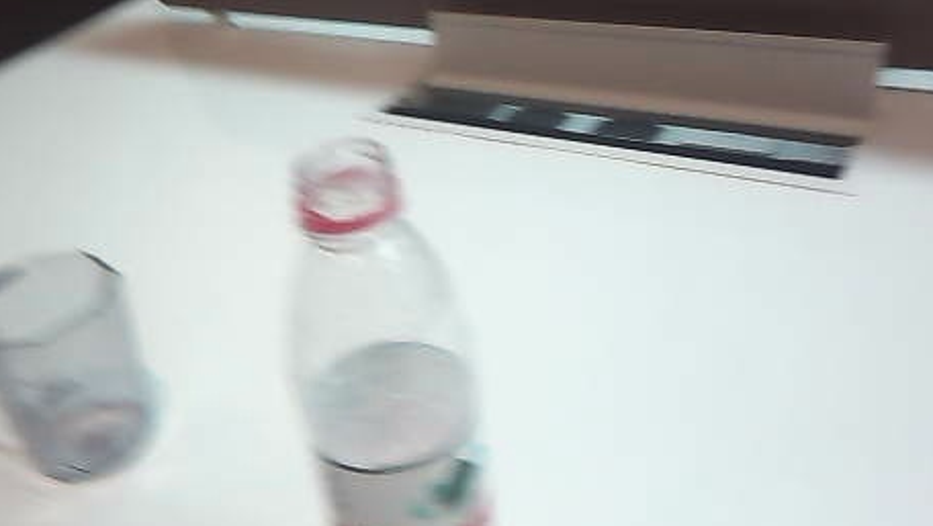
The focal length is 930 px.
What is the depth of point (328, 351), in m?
0.28
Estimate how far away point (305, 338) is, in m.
0.29
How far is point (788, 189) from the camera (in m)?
0.60
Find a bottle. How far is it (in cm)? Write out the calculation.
Pixel: (381, 369)
Edges: (307, 420), (475, 390)
Apparent size = √((475 - 307)² + (420 - 390)²) = 171 px
Real size ≈ 5.5 cm
Depth = focal length × real size / apparent size = 930 × 5.5 / 171 = 29.9 cm
